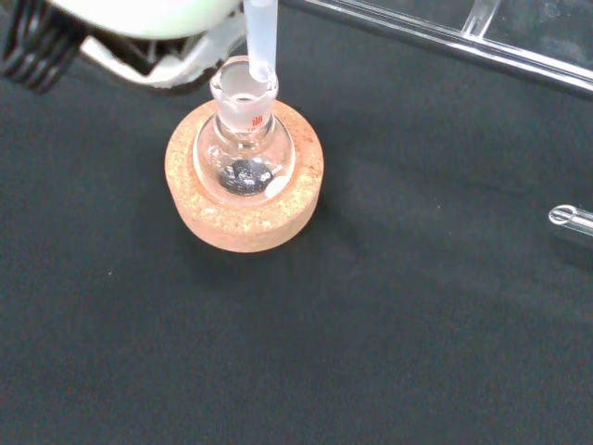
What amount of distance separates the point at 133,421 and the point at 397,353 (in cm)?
12.8

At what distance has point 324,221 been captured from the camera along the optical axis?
306mm

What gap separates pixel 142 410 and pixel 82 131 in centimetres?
15.5

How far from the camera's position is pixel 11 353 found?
268 mm

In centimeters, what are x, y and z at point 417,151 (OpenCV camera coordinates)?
(6.8, -4.2, 32.7)

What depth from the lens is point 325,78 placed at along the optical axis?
0.342 metres

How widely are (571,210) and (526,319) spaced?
6.5 centimetres

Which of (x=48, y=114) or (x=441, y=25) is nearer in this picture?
(x=48, y=114)

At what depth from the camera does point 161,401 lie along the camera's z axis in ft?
0.868

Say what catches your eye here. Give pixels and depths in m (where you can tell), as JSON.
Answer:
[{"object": "cork ring", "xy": [246, 222]}, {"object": "flask", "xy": [244, 158], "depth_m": 0.263}]

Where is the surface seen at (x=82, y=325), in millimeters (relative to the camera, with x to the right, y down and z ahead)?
(-105, 50, 276)

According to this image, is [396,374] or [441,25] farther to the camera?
[441,25]

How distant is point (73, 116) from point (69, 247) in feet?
0.258

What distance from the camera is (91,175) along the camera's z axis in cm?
30.7

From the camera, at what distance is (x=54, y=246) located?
0.290 metres

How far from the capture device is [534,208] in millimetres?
317

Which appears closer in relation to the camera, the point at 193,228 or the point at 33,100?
the point at 193,228

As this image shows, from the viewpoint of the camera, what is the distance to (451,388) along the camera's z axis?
276 mm
